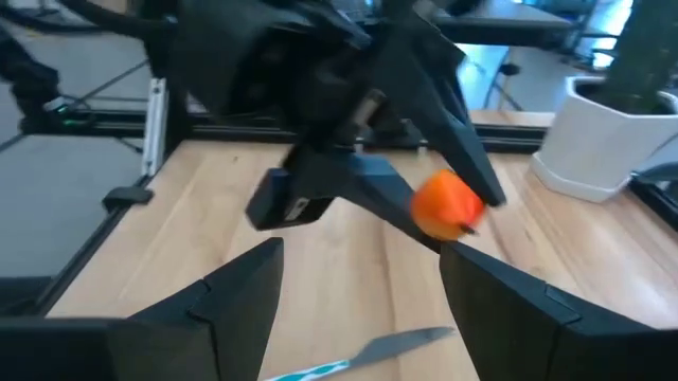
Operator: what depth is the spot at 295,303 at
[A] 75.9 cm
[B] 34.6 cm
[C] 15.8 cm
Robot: B
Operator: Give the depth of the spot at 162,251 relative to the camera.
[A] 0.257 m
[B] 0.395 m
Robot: B
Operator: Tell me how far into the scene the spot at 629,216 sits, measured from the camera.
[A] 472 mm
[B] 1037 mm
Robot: A
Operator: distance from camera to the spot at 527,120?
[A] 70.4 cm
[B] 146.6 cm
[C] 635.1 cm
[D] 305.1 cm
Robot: A
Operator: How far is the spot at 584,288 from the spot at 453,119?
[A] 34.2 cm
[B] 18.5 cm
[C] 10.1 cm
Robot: A
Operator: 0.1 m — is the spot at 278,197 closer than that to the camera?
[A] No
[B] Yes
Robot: A
